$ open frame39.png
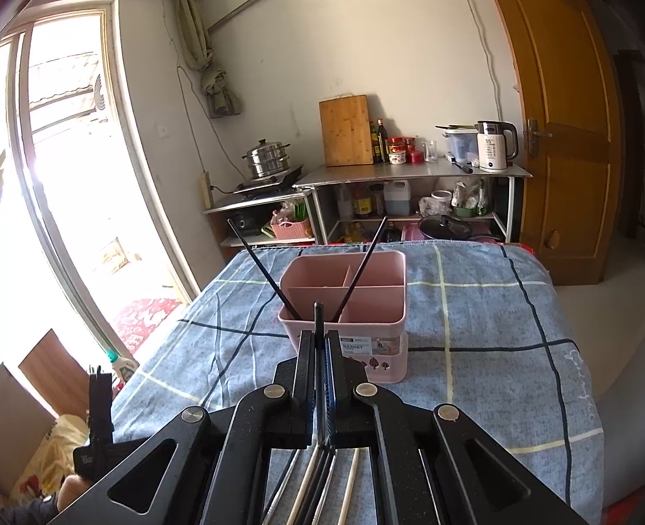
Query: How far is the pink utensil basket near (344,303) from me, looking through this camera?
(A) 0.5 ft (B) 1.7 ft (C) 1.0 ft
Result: C
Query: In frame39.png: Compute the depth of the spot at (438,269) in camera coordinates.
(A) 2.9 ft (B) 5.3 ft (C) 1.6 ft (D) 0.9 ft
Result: C
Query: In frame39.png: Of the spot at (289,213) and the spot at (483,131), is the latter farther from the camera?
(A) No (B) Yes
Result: A
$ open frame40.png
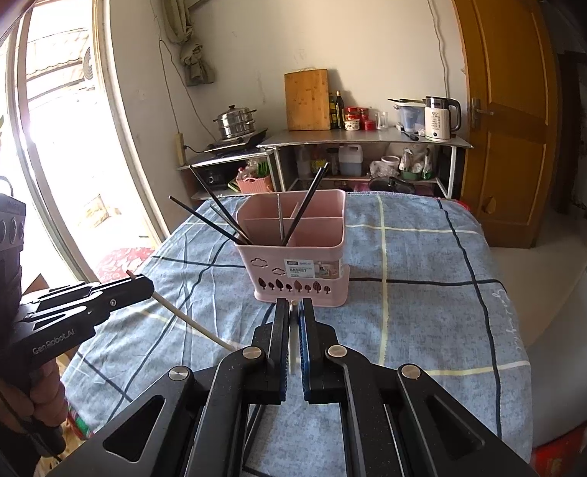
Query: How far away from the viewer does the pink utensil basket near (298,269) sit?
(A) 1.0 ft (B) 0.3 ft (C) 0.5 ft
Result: A
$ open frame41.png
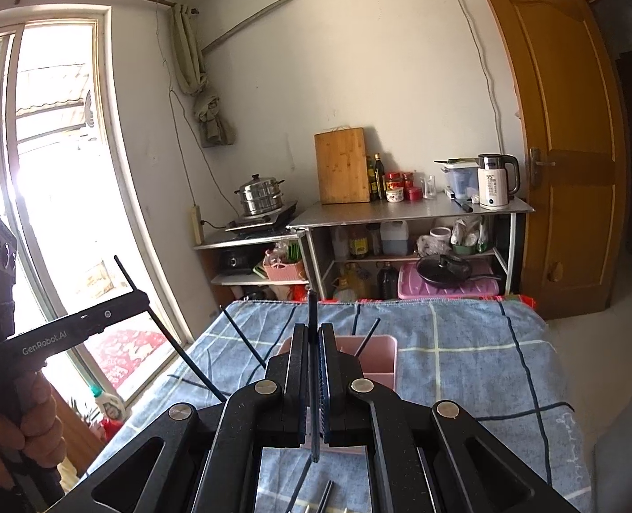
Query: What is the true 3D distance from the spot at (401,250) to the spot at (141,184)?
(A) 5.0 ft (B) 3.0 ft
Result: A
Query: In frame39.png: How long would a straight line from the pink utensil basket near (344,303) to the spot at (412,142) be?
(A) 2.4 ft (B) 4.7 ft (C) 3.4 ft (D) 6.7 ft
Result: B
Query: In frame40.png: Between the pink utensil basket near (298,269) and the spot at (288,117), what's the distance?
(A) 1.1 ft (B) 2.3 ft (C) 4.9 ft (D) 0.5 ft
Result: C
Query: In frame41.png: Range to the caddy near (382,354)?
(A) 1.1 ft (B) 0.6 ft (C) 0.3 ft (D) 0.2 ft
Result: A
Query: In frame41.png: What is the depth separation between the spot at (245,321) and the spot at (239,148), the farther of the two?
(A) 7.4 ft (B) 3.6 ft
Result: B
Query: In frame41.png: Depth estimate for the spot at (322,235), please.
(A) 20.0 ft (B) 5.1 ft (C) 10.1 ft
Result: B
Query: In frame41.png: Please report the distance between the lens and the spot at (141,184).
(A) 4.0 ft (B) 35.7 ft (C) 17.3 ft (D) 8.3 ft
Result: A
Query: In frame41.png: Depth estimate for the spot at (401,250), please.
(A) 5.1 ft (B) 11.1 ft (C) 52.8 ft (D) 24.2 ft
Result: A
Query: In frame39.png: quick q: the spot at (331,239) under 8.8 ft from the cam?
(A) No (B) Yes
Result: B
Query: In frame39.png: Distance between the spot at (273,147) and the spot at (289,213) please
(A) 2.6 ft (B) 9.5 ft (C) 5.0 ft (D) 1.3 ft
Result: D
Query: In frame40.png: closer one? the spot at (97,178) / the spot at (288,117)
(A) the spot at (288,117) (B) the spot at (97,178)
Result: A
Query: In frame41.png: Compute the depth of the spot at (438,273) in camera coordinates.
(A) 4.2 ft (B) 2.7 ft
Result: A
